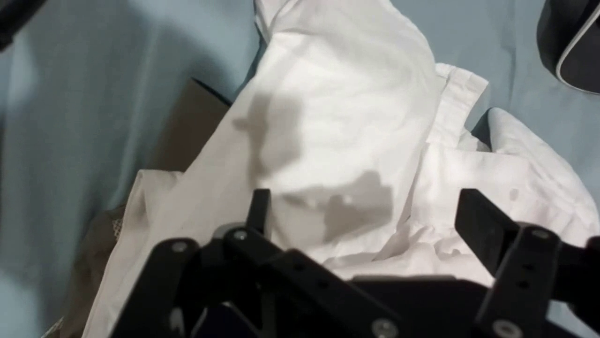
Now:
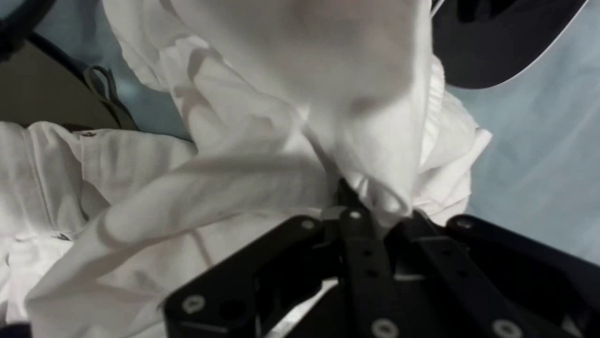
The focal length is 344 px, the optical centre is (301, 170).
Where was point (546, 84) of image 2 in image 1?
out of view
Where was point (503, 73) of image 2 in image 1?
out of view
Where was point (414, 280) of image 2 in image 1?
on the gripper
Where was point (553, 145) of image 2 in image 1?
out of view
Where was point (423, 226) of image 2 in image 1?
on the gripper
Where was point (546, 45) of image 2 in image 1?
out of view
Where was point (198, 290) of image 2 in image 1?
on the gripper
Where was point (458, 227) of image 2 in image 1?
on the gripper
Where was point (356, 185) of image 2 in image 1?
moved
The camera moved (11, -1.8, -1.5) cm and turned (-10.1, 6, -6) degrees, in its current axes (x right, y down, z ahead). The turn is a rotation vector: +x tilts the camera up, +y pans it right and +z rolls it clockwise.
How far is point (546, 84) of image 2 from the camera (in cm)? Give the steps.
Match in image 1: out of view, so can't triangulate
Depth ≈ 37.0 cm
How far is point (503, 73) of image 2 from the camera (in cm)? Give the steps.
Match in image 1: out of view, so can't triangulate
Depth ≈ 32.9 cm
